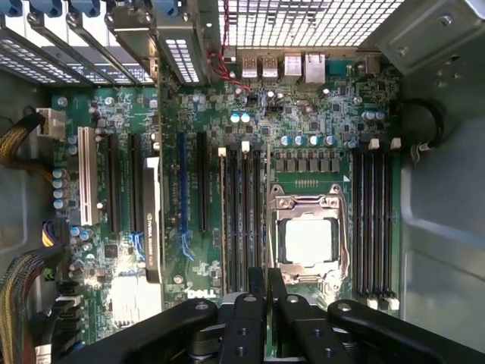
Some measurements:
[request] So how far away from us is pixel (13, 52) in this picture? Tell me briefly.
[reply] From the lens, pixel (13, 52) is about 19.0 cm away.
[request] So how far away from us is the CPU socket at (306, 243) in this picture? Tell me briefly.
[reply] From the lens, the CPU socket at (306, 243) is about 27.4 cm away.
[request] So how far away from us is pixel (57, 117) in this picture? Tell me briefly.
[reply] From the lens, pixel (57, 117) is about 25.5 cm away.
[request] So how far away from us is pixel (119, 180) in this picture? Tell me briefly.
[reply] From the lens, pixel (119, 180) is about 27.1 cm away.
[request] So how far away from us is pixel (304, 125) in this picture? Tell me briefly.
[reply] From the lens, pixel (304, 125) is about 27.7 cm away.
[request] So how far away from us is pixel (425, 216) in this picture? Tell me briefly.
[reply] From the lens, pixel (425, 216) is about 25.3 cm away.
